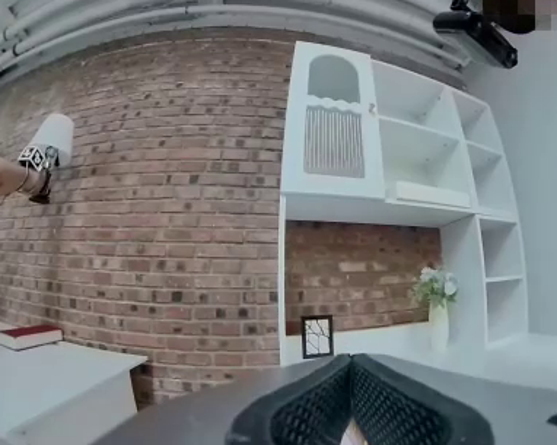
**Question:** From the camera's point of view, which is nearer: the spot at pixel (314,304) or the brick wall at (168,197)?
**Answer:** the spot at pixel (314,304)

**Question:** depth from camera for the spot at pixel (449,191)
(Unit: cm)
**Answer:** 62.0 cm

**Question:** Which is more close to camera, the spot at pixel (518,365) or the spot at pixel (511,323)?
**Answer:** the spot at pixel (518,365)

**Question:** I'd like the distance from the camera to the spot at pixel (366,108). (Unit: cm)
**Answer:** 68.3 cm

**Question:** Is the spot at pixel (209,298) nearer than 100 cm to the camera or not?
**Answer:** yes

